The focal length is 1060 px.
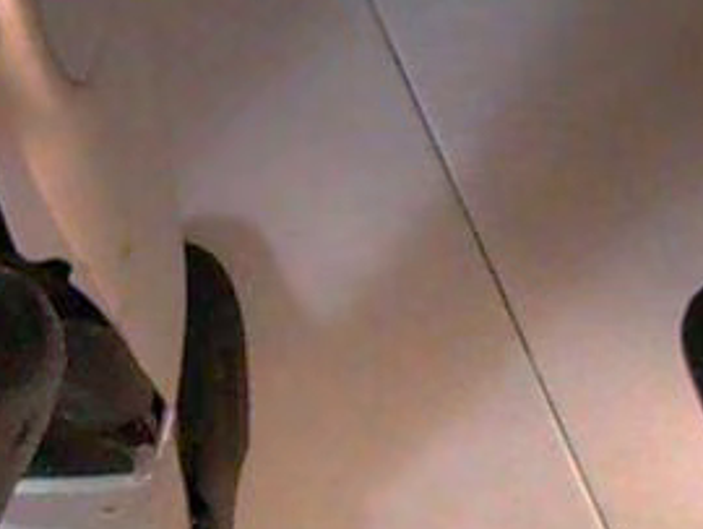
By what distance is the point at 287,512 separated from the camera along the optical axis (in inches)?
21.44

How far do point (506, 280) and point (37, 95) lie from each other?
1.272 feet

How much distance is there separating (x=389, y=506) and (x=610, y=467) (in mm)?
114

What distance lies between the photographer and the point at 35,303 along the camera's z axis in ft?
0.326

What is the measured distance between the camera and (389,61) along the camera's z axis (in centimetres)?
56.5

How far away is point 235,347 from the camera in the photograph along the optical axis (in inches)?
21.74

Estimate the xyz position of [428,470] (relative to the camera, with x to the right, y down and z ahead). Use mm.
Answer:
(39, 104, 546)

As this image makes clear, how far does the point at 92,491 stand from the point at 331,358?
0.231 meters

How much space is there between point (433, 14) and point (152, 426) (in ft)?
1.087

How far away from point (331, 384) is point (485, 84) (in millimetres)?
178

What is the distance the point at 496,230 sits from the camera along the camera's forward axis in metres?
0.557

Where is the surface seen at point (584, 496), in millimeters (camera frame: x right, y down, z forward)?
(117, 116, 542)

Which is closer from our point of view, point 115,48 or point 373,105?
point 115,48

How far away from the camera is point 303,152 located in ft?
1.841

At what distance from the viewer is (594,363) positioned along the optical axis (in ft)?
1.796

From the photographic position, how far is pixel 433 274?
555 mm

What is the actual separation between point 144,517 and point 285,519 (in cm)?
14.4

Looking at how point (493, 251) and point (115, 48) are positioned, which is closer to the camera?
point (115, 48)

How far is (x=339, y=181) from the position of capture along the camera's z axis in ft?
1.833

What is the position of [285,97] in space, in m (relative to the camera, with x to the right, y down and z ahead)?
(-0.036, -0.090, 0.565)
